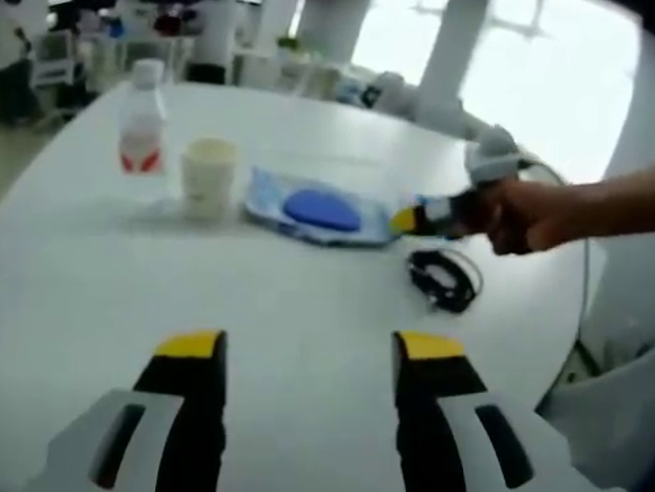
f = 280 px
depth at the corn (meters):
Not visible
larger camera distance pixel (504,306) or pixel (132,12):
pixel (132,12)
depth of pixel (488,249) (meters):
0.473
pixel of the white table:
(75,291)
